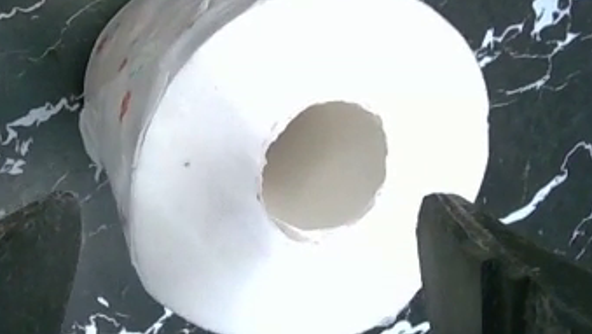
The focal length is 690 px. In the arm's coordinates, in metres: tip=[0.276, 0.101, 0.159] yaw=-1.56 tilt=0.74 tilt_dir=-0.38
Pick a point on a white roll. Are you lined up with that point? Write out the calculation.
White roll: pixel (275, 119)
Spot straight below the gripper: (212, 168)
Error right in the image ≈ 0.017 m
Error up in the image ≈ 0.012 m
Image right, in the arm's axes = (cos(yaw), sin(yaw)) = (cos(-1.56), sin(-1.56)) = (0.011, -1.000)
Image up, in the arm's axes = (-sin(yaw), cos(yaw)) = (1.000, 0.011)
Move = error right × image right + error up × image up = 0.017 × (0.011, -1.000) + 0.012 × (1.000, 0.011) = (0.012, -0.017) m
New position = tip + move = (0.276, 0.101) + (0.012, -0.017) = (0.288, 0.084) m
Length of the move = √(0.012² + (-0.017)²) = 0.021 m
Lined up (within 0.02 m)? 0.021 ≥ 0.02, so no
